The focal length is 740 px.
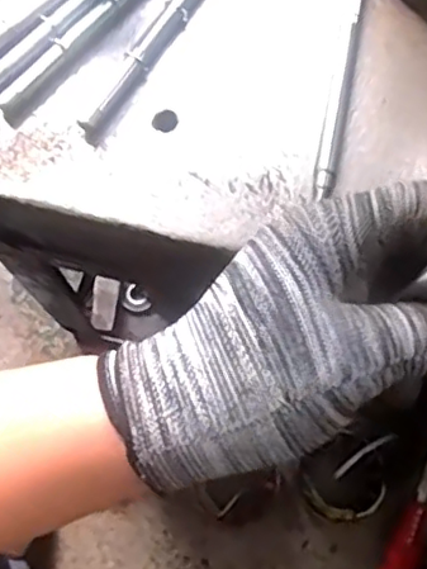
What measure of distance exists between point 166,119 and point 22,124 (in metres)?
0.079

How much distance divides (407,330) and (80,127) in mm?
223

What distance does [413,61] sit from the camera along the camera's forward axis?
0.415m

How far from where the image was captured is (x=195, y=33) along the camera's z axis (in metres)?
0.416

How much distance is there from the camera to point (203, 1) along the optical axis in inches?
16.50

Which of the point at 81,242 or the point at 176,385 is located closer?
the point at 176,385

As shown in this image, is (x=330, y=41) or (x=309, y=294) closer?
(x=309, y=294)

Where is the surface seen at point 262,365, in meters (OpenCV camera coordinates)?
(0.016, 0.027, 0.249)

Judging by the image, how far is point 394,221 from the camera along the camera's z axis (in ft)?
0.845

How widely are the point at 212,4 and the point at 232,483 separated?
0.480 metres

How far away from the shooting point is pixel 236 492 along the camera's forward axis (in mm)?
740

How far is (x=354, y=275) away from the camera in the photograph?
0.262 m

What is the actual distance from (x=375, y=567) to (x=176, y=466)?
559 mm

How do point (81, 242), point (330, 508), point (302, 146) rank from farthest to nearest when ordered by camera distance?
point (330, 508), point (81, 242), point (302, 146)

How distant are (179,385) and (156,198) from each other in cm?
15.5

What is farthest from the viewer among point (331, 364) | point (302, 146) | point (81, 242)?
point (81, 242)

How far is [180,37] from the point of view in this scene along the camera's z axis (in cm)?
41.3

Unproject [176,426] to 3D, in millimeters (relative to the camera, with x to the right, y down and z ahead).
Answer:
(-13, 48, 258)

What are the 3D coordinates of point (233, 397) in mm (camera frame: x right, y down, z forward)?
(7, 37, 252)

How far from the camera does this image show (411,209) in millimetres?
257

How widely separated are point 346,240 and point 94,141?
7.42 inches

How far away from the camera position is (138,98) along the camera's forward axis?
1.318ft
